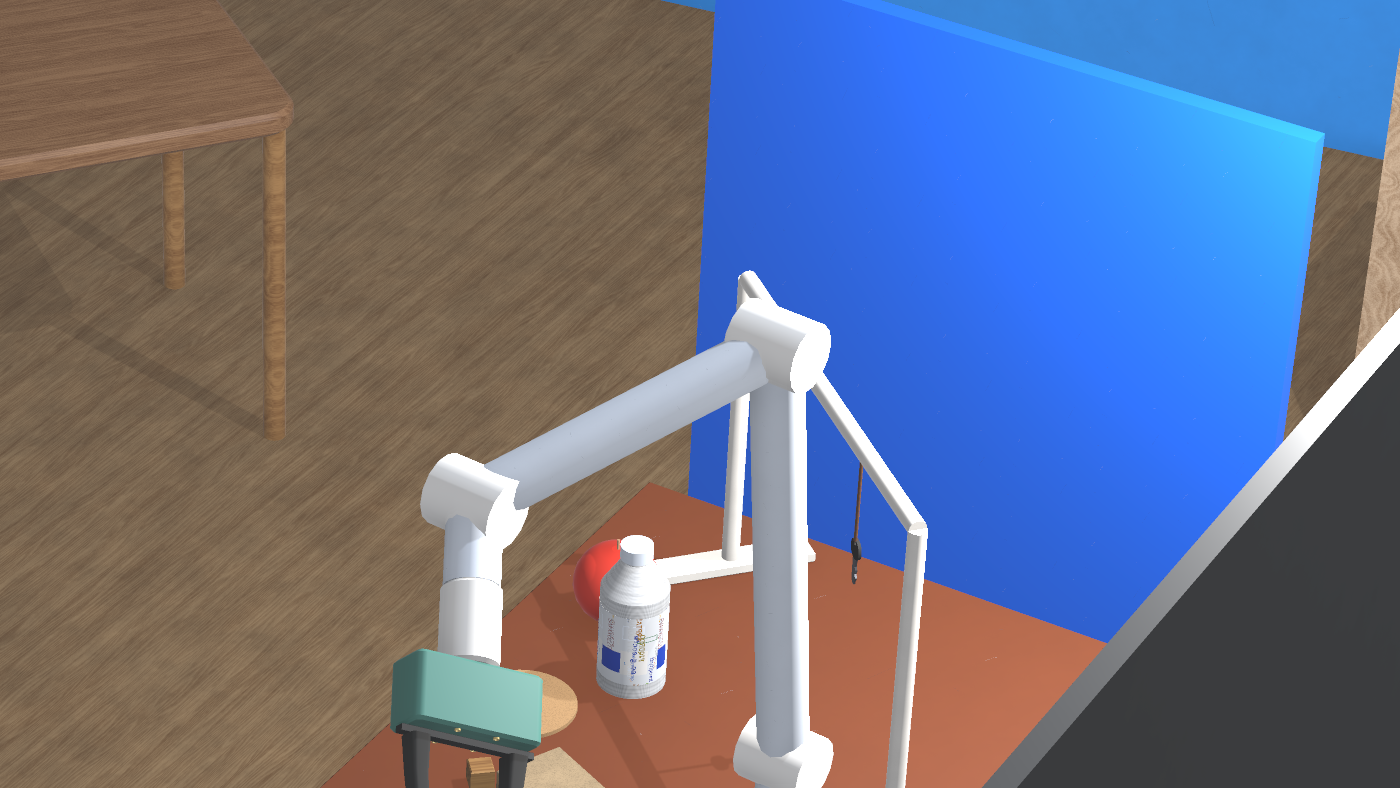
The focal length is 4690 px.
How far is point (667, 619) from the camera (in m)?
4.202
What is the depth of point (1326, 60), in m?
6.447
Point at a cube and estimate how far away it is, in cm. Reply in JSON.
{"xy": [480, 773], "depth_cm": 408.5}
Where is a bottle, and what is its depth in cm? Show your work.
Position in the image: (633, 623)
Endpoints: (599, 615), (668, 618)
Size in pixels = √((668 - 599)² + (618 - 615)²) = 69 px
Real size ≈ 6.2 cm
Distance = focal length · real size / size in pixels = 4690 · 6.2 / 69 = 421.4 cm
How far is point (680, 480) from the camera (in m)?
5.729
